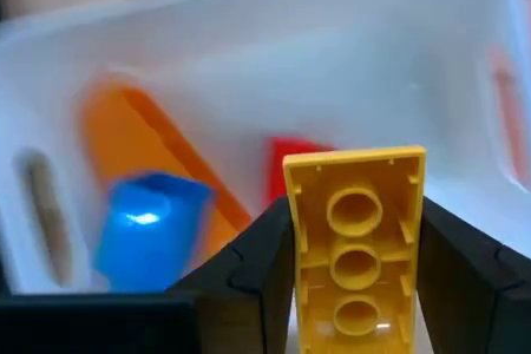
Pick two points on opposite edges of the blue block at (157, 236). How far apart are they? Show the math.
Actual size ≈ 3.7 cm
Edge pixels: (104, 223), (195, 246)
Apparent size = sqrt((195 - 104)^2 + (246 - 223)^2) = 94 px
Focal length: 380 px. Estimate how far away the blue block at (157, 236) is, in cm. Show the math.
Depth = focal length * actual size / apparent size = 380 * 3.7 / 94 = 15.0 cm
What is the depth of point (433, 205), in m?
0.10
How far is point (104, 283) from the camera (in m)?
0.16
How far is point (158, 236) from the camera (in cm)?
15.6
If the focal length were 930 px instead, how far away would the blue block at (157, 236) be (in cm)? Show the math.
Depth = focal length * actual size / apparent size = 930 * 3.7 / 94 = 36.6 cm
